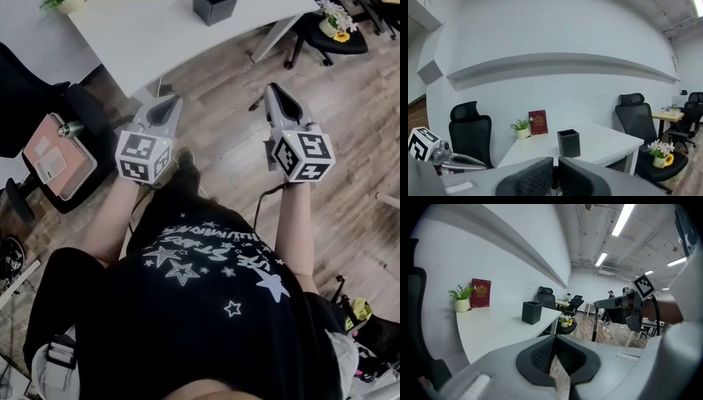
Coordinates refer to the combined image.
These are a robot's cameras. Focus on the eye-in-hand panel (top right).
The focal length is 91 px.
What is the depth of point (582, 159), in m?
0.38
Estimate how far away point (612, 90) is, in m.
1.04
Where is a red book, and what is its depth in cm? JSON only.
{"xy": [538, 121], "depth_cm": 82.9}
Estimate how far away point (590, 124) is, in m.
0.94
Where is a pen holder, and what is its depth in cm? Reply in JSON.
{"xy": [568, 143], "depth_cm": 38.6}
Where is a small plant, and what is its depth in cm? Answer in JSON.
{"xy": [521, 127], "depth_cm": 78.7}
